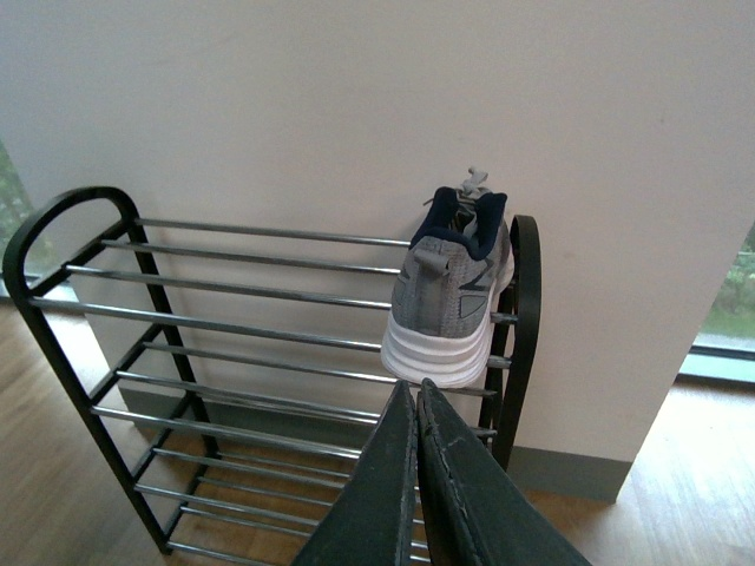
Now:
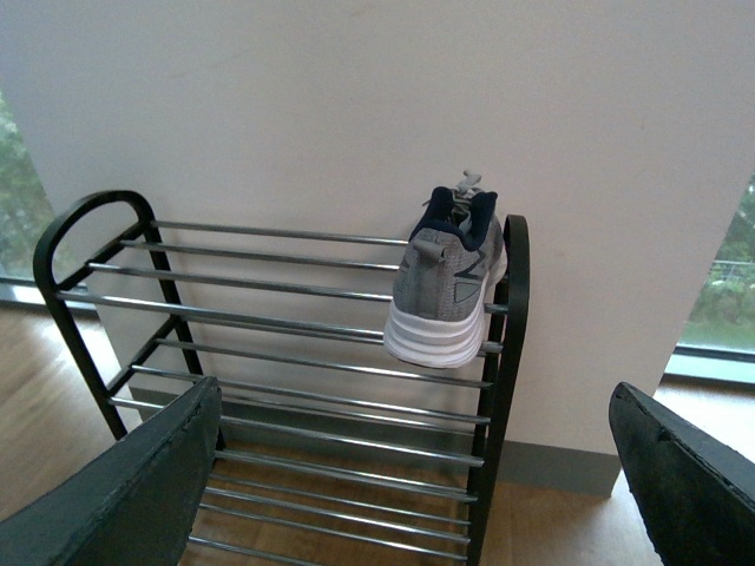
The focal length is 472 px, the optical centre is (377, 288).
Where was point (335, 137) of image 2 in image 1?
[330, 130]
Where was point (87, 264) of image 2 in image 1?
[64, 267]
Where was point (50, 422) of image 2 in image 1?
[38, 423]
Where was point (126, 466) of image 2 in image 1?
on the gripper
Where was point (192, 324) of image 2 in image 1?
[182, 328]
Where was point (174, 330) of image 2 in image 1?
[162, 333]
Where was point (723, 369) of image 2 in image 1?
[730, 368]
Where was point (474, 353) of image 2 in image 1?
[480, 371]
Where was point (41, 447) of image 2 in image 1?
[29, 449]
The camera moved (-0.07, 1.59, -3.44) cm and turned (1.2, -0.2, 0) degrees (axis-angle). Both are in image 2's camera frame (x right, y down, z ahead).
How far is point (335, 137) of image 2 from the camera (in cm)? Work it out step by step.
Same point in image 1: (330, 130)
Lens distortion: small
Without the rotation = (330, 130) rotated by (-1.2, 0.2, 0) degrees = (332, 141)
Disparity in y = 141 − 137 = 4 px, too small to triangulate
Depth ≈ 54.6 cm
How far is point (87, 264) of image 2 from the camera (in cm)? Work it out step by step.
Same point in image 1: (64, 267)
Lens distortion: small
Without the rotation = (64, 267) rotated by (-1.2, 0.2, 0) degrees = (67, 277)
Disparity in x = 67 − 87 = -20 px
Pixels from centre = 67 − 377 = -310 px
Depth = (focal length × move right − pixels from centre × move ahead) / disparity = (472 × (-0.07) − (-310) × (-3.44)) / (-20) = (-33.04 − 1066.4) / (-20) = -1099.44 / (-20) = 55.0 cm
